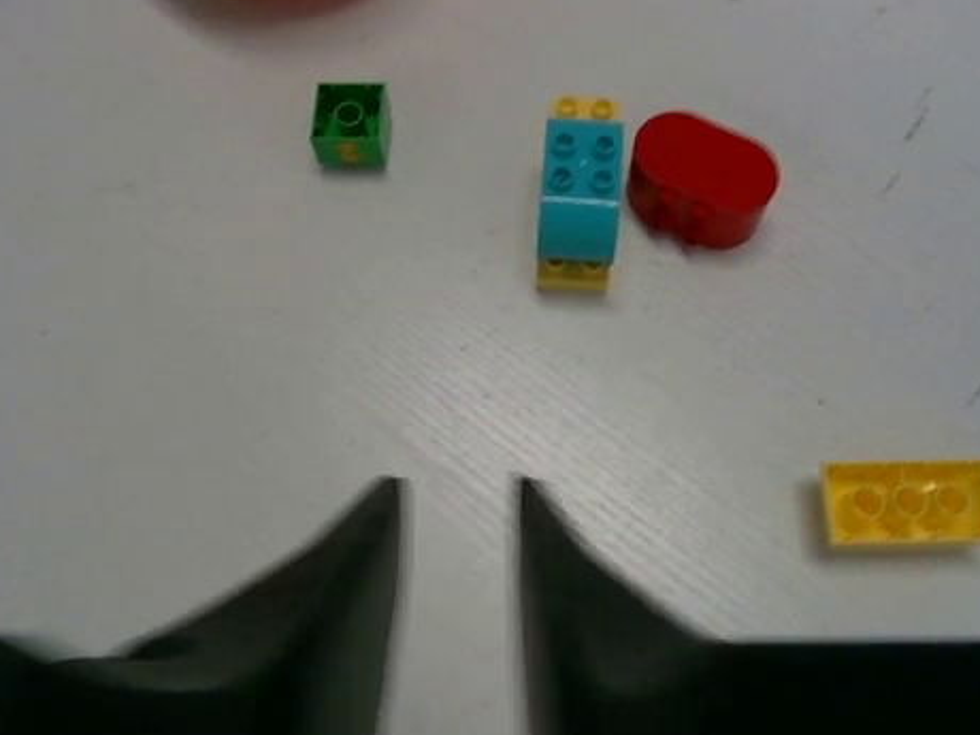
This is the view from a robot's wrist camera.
width across the green brick = 4cm
the green brick depth value = 38cm
